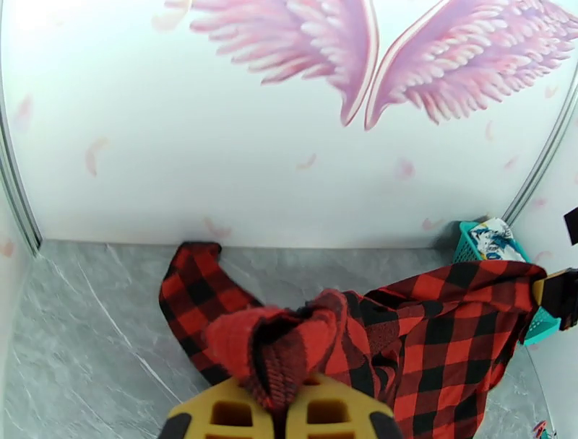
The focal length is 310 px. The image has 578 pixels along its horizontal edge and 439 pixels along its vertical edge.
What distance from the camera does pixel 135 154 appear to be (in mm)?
416

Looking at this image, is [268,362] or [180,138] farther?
[180,138]

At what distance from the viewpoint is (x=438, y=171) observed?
0.545 meters

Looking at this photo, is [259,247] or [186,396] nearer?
[186,396]

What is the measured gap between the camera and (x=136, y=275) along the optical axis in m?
0.477

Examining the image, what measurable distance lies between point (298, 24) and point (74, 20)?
0.307m

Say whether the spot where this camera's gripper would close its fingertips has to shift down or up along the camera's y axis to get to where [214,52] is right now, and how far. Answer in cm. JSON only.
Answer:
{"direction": "up", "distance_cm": 27.2}

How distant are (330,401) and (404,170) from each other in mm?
534

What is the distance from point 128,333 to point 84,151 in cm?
29.1

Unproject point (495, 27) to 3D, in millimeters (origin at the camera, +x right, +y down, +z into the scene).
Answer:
(377, -348, 325)

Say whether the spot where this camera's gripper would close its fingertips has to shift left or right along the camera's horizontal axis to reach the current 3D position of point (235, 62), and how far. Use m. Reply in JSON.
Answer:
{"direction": "left", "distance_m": 0.061}

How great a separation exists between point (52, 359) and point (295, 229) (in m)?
0.502

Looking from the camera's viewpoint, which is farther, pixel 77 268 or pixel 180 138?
pixel 77 268

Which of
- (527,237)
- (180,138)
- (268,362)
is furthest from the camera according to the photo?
(527,237)

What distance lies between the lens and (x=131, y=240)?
0.528m

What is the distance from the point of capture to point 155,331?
16.26 inches

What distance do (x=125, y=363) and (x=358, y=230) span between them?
1.652ft

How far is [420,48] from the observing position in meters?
0.362

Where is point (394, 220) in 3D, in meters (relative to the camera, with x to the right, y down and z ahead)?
(0.243, -0.012, 0.621)

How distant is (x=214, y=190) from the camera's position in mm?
493

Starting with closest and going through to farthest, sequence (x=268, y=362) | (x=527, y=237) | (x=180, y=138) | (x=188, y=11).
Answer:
(x=268, y=362) < (x=188, y=11) < (x=180, y=138) < (x=527, y=237)

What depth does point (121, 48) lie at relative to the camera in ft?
0.985

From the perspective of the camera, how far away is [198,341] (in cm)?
41.3

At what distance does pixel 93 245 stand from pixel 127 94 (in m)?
0.298

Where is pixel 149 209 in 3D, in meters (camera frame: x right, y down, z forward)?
(-0.228, -0.028, 0.492)

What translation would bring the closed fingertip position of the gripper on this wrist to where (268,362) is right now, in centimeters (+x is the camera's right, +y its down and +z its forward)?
(-0.6, -1.2, -1.6)

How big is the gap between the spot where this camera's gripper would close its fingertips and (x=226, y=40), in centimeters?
38.0
